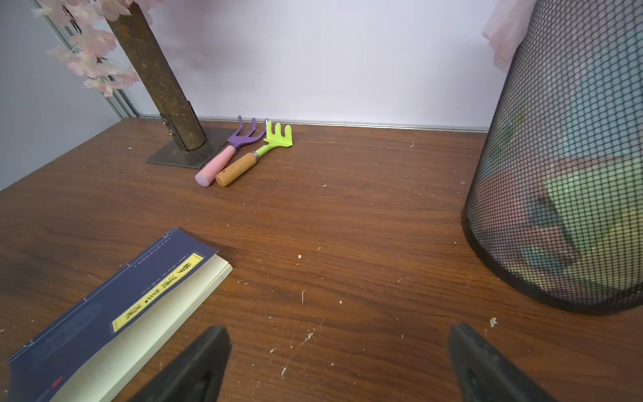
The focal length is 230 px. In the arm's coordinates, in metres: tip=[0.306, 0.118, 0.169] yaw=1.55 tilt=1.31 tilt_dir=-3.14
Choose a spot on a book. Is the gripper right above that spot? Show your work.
Book: pixel (87, 313)
Where the gripper would land: below the image
Offset right in the image ≈ -0.310 m
Offset up in the image ≈ 0.080 m
Image right, in the arm's axes = (cos(yaw), sin(yaw)) = (cos(1.55), sin(1.55)) = (0.021, 1.000)
Image up, in the arm's axes = (-sin(yaw), cos(yaw)) = (-1.000, 0.021)
Move = offset right * image right + offset up * image up = -0.310 * (0.021, 1.000) + 0.080 * (-1.000, 0.021) = (-0.087, -0.308) m
Target = tip + move = (0.306, 0.118) + (-0.087, -0.308) = (0.219, -0.190) m
Distance to move = sqrt((-0.087)^2 + (-0.308)^2) = 0.320 m
Lined up (within 0.02 m)? 0.320 >= 0.02, so no
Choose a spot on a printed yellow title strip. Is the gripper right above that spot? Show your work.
Printed yellow title strip: pixel (157, 288)
Where the gripper would land: below the image
Offset right in the image ≈ -0.232 m
Offset up in the image ≈ 0.105 m
Image right, in the arm's axes = (cos(yaw), sin(yaw)) = (cos(1.55), sin(1.55)) = (0.021, 1.000)
Image up, in the arm's axes = (-sin(yaw), cos(yaw)) = (-1.000, 0.021)
Move = offset right * image right + offset up * image up = -0.232 * (0.021, 1.000) + 0.105 * (-1.000, 0.021) = (-0.110, -0.230) m
Target = tip + move = (0.306, 0.118) + (-0.110, -0.230) = (0.196, -0.112) m
Distance to move = sqrt((-0.110)^2 + (-0.230)^2) = 0.255 m
Lined up (within 0.02 m)? 0.255 >= 0.02, so no
